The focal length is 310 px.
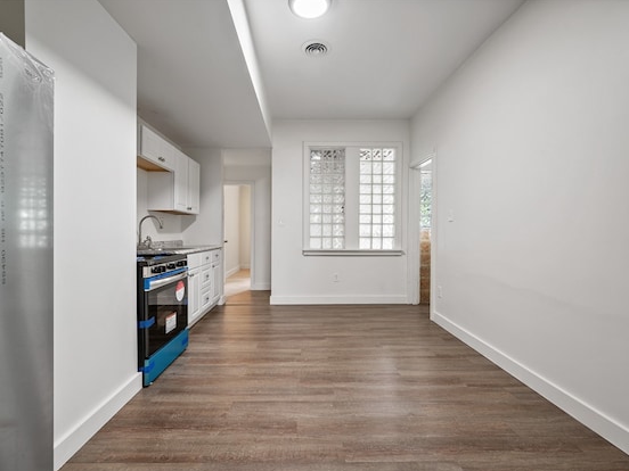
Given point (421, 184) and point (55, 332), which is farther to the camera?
point (421, 184)

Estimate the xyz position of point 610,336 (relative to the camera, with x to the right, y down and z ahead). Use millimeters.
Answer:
(1458, 498, 1571)

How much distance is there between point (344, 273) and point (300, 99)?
235 cm

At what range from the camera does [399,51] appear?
2753 mm

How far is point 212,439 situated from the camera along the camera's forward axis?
5.00ft

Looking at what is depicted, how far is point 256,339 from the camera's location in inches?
116

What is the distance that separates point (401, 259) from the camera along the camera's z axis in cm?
447

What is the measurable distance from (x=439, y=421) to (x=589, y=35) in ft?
7.21

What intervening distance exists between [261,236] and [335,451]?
468cm

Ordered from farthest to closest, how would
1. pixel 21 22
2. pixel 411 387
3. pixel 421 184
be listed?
pixel 421 184 → pixel 411 387 → pixel 21 22

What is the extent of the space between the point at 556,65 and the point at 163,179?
11.8ft

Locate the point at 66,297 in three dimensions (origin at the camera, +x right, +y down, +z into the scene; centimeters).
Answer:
(-110, 28, 138)

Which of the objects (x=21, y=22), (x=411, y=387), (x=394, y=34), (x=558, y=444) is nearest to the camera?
(x=21, y=22)

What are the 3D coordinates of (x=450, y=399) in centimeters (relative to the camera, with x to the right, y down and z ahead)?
(82, 100, 191)

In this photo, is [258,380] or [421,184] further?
[421,184]

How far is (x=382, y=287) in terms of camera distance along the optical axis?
4.47 m

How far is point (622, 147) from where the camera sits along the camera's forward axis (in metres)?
1.51

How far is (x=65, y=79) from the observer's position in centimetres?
137

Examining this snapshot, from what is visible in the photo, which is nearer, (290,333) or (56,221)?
(56,221)

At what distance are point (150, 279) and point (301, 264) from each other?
2.55 m

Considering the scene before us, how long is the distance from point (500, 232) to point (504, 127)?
780 mm

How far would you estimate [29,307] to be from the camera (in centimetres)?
88

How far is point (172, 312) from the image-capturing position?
2.41 meters
